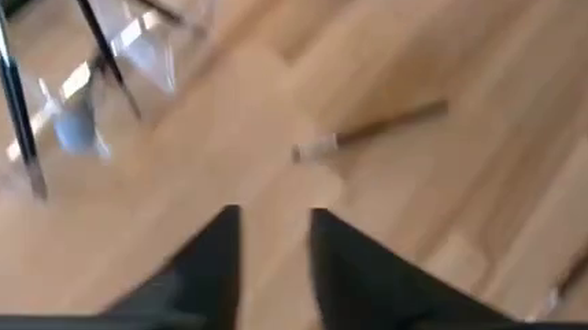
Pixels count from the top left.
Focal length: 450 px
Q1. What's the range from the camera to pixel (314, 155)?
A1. 34.2 centimetres

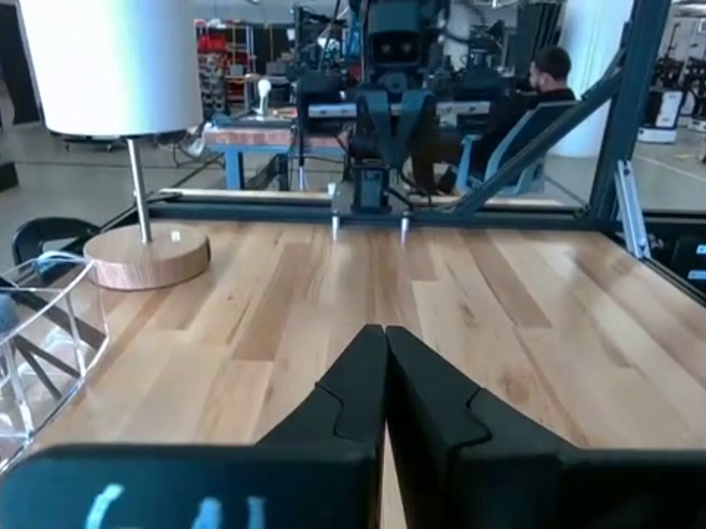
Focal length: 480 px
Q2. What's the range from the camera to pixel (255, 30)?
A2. 410.2 centimetres

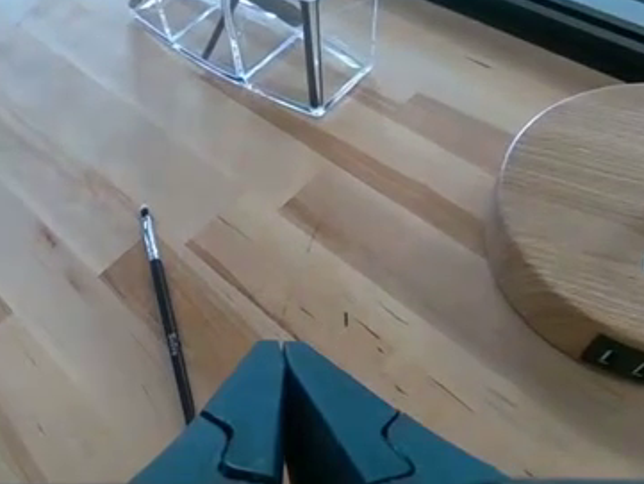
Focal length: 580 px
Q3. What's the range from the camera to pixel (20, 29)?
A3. 41.2 centimetres

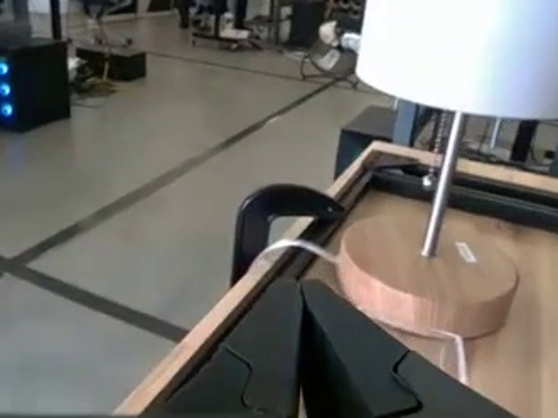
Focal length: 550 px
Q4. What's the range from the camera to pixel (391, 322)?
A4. 40.4 centimetres

